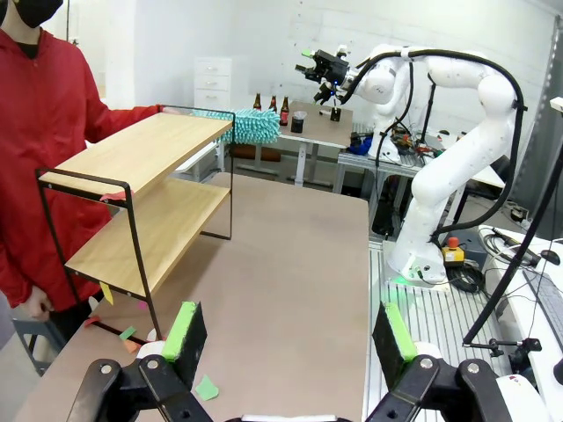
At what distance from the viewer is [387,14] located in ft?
9.556

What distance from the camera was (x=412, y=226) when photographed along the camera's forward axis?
975mm

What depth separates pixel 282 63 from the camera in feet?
11.085

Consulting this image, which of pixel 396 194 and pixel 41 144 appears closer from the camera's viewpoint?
pixel 41 144

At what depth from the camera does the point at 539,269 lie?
3.074ft

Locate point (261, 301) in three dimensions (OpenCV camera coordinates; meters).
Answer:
(-0.059, 0.193, 0.708)

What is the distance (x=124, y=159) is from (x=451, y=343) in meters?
0.938

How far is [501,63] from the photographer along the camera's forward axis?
2.871 metres

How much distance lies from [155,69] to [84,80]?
62.36 inches

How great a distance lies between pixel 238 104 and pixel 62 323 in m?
1.965

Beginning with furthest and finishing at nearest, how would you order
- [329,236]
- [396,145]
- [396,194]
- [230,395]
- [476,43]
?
[476,43] → [396,194] → [396,145] → [329,236] → [230,395]

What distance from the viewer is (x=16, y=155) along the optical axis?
0.449 meters

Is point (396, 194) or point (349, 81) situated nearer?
point (349, 81)

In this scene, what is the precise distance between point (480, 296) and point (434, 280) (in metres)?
0.201

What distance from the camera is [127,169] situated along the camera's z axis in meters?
0.451

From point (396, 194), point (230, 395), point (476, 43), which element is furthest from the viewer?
point (476, 43)

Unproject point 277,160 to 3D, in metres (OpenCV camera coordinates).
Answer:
(-0.121, -0.667, 3.736)

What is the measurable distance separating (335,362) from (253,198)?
2.158 ft

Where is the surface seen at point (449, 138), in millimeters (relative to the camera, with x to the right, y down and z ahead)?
(1460, -708, 2575)

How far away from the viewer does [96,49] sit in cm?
218.3

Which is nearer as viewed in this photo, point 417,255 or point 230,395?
point 230,395

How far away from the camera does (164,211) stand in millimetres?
682

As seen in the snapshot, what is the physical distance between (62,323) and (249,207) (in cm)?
70.7
